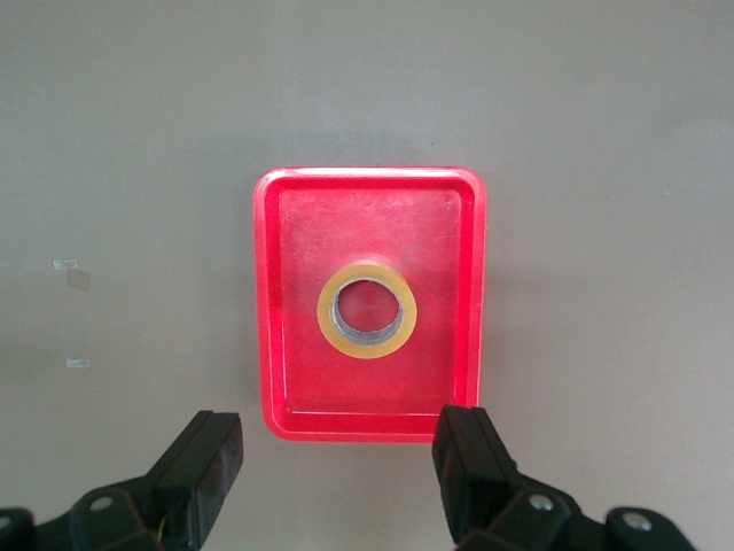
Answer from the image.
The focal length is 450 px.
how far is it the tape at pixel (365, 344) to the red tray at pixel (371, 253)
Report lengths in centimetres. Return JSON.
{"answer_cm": 11.1}

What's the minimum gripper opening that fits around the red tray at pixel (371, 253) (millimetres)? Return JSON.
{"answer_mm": 262}

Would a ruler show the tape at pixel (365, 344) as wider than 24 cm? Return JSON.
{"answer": false}

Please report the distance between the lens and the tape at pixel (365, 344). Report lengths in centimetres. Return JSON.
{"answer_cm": 51.3}

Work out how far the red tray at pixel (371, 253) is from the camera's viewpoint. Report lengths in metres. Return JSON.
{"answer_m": 0.541}

